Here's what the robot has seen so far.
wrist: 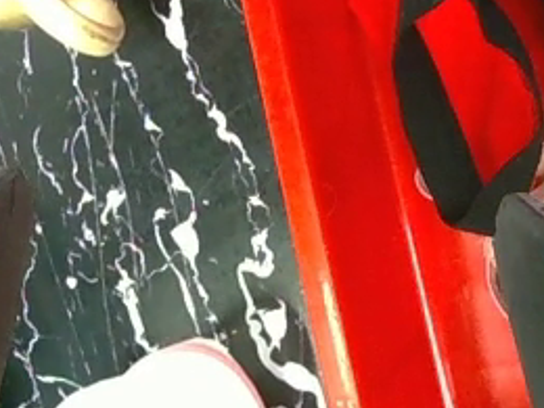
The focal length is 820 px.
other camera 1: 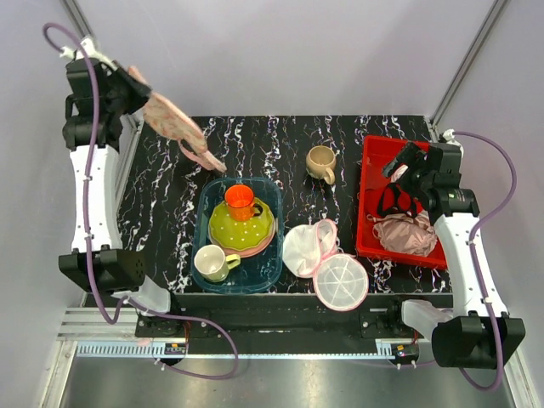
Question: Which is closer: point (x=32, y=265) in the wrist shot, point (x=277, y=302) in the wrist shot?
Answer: point (x=277, y=302) in the wrist shot

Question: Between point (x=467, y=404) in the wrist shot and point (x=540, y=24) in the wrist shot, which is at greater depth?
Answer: point (x=467, y=404) in the wrist shot

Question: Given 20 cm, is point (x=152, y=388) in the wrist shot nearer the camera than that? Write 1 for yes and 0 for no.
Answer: 0

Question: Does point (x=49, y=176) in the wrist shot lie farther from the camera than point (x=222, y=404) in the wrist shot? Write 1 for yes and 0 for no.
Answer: 1

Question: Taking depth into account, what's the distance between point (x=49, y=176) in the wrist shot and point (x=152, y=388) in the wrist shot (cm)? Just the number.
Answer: 14.7

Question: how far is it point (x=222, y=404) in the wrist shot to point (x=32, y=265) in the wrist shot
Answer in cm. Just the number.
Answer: 15.4

